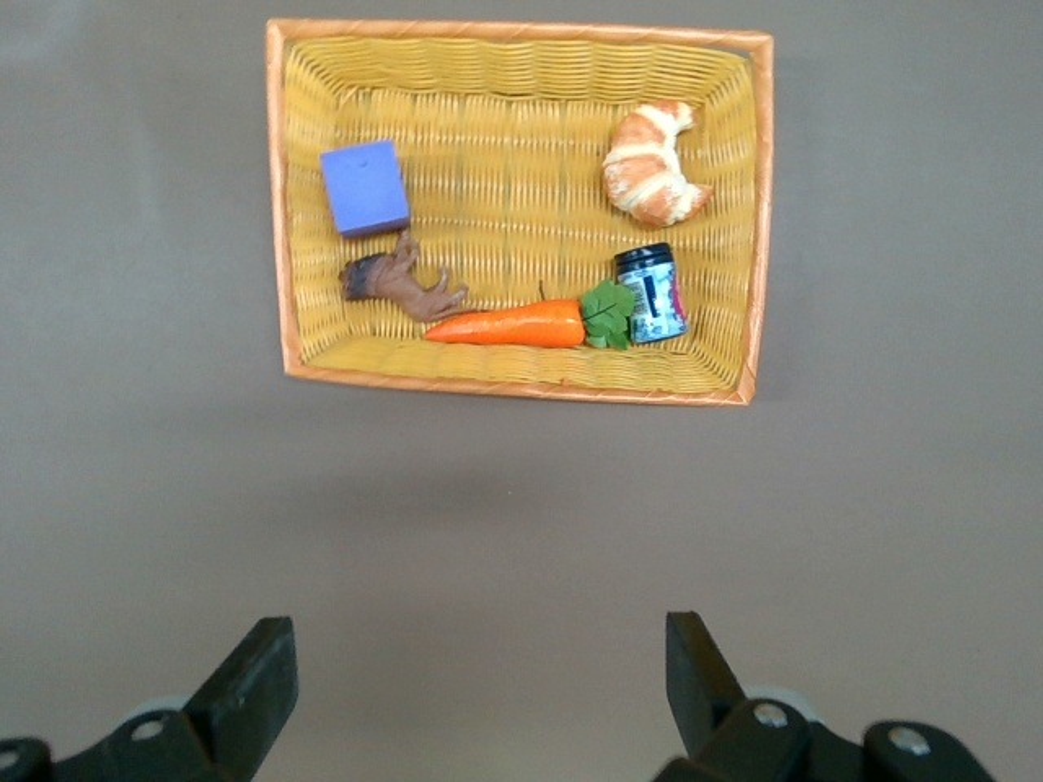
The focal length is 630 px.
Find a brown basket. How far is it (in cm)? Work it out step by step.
Location: (497, 113)
Edge pixels: (275, 205), (770, 217)
Size in pixels = sqrt((770 - 275)^2 + (217 - 205)^2) = 495 px
True size: about 39.5 cm
Distance from the camera = focal length * true size / size in pixels = 630 * 39.5 / 495 = 50.3 cm
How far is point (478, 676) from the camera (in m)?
0.613
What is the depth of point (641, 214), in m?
0.526
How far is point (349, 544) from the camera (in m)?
0.604
